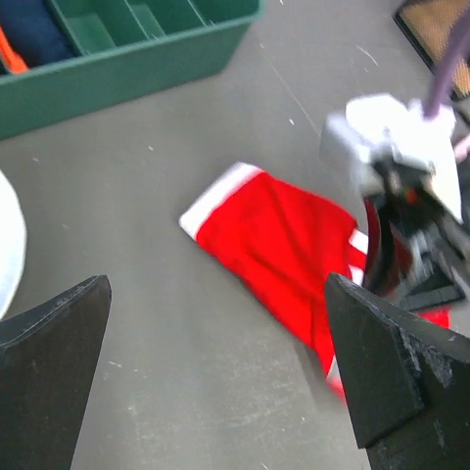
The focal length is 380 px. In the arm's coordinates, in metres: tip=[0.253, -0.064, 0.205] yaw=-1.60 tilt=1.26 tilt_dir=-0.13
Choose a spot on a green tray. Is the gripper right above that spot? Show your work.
Green tray: at (141, 48)
Going straight down, the gripper lands at: (153, 339)
Offset right in the picture ≈ -0.034 m
Offset up in the picture ≈ 0.220 m
Picture right, in the arm's axes = (cos(yaw), sin(yaw)) = (cos(-1.60), sin(-1.60)) = (-0.029, -1.000)
Picture up, in the arm's axes = (-sin(yaw), cos(yaw)) = (1.000, -0.029)
Move = offset right * picture right + offset up * picture up = -0.034 * (-0.029, -1.000) + 0.220 * (1.000, -0.029) = (0.221, 0.028) m
New position = tip + move = (0.253, -0.064) + (0.221, 0.028) = (0.474, -0.036) m
Length of the move = sqrt(0.221^2 + 0.028^2) = 0.223 m
Lined up (within 0.02 m)? 0.223 >= 0.02, so no
